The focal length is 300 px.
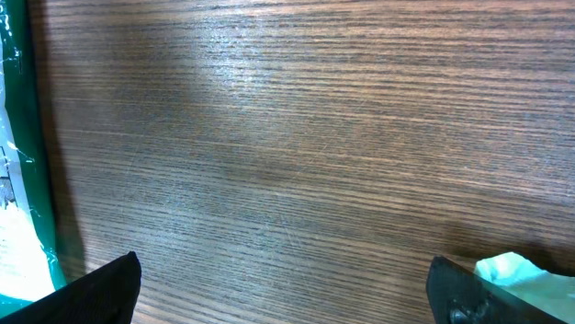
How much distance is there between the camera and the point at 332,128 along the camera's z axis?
0.106 meters

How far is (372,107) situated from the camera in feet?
0.330

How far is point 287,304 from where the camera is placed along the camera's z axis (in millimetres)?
132

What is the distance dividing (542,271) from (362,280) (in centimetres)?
5.8

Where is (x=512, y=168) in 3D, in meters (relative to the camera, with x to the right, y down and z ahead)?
(0.071, 0.002, 0.094)

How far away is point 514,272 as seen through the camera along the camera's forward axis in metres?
0.098

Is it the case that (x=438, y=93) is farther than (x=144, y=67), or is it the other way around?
(x=144, y=67)

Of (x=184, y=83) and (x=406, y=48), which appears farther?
(x=184, y=83)

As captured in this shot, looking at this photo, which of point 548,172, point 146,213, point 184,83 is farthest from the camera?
point 146,213

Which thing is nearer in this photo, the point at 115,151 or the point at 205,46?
the point at 205,46

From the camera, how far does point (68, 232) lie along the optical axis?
16.0cm

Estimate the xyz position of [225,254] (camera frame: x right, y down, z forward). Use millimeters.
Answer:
(-28, 42, 134)

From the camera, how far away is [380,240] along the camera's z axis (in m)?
0.112

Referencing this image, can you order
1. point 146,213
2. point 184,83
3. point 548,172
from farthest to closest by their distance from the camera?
point 146,213 → point 184,83 → point 548,172

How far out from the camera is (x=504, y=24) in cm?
8.5

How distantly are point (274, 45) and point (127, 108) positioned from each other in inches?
2.82

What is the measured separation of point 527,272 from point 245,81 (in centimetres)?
11.6

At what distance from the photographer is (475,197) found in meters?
0.099

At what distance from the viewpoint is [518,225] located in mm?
98

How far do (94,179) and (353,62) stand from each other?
132 millimetres

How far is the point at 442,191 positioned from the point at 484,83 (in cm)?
3.6

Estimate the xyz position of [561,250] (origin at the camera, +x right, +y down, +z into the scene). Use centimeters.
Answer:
(8.8, 2.8, 9.6)
